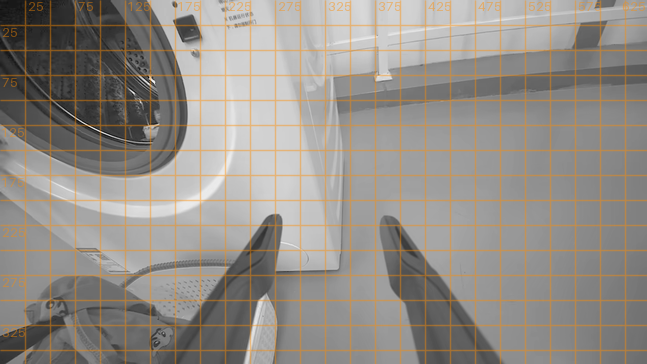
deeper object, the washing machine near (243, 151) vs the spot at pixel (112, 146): spot at pixel (112, 146)
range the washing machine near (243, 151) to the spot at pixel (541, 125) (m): 0.874
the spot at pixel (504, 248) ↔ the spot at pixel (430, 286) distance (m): 0.516
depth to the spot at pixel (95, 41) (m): 0.517
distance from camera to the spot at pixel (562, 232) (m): 0.467
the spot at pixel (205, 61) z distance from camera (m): 0.253
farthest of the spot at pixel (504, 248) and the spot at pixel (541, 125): spot at pixel (541, 125)
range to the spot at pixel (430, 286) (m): 0.070
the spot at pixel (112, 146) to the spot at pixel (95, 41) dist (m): 0.319
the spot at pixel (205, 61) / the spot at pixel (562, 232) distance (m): 0.658
